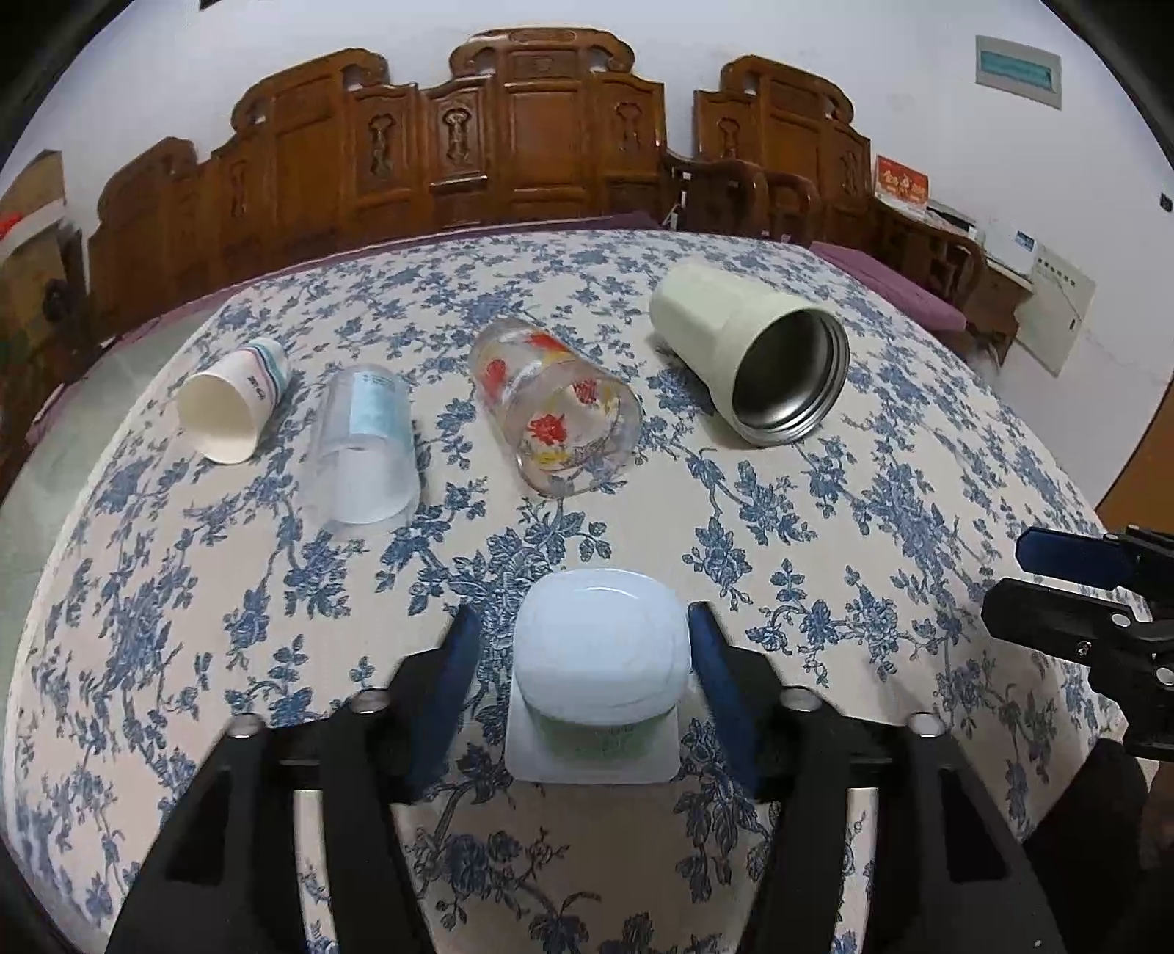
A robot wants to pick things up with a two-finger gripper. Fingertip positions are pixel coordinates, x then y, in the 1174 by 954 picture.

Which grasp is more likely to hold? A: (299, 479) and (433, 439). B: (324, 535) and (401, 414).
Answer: A

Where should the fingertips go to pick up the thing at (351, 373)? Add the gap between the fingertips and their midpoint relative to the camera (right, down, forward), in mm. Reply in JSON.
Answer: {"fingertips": [[299, 469], [434, 409]], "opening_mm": 82, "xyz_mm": [-117, -32, 219]}

